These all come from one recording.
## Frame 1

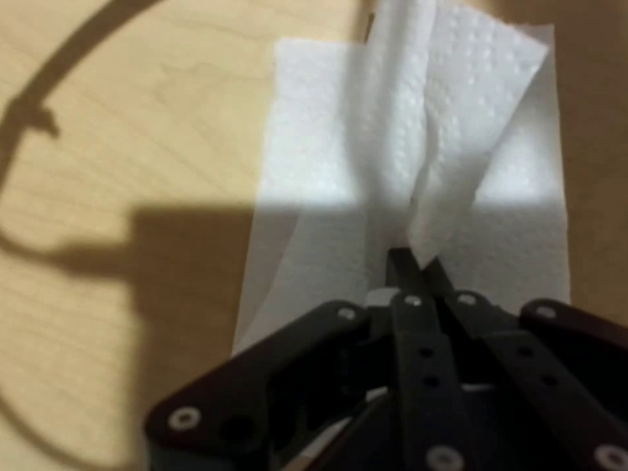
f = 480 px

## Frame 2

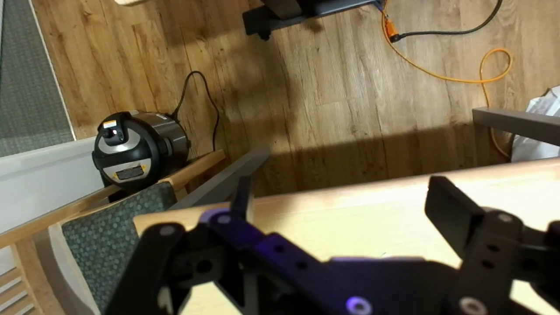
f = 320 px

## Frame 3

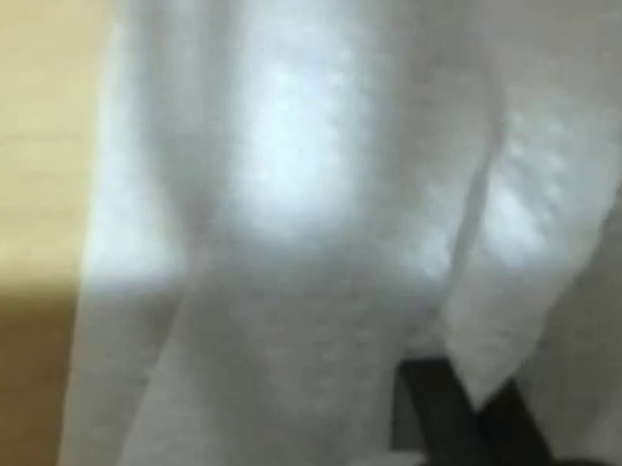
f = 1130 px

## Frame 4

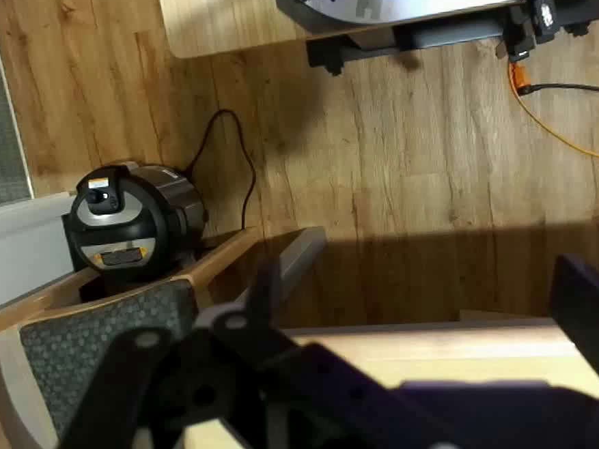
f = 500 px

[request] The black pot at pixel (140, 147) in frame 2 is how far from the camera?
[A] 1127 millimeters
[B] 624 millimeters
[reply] [A] 1127 millimeters
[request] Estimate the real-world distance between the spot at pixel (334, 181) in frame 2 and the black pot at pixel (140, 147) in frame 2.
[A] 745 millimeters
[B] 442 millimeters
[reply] [A] 745 millimeters
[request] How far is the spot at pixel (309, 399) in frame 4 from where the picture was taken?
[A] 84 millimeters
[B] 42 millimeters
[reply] [A] 84 millimeters
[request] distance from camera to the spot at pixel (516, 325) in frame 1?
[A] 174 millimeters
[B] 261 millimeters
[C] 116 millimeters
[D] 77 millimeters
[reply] [C] 116 millimeters
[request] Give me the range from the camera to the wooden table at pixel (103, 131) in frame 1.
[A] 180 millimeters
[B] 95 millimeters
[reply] [A] 180 millimeters
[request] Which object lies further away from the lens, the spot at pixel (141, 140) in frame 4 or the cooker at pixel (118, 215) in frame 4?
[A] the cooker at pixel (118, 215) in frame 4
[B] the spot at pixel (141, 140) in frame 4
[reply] [B] the spot at pixel (141, 140) in frame 4
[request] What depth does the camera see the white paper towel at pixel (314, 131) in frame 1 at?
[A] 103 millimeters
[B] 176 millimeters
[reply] [B] 176 millimeters
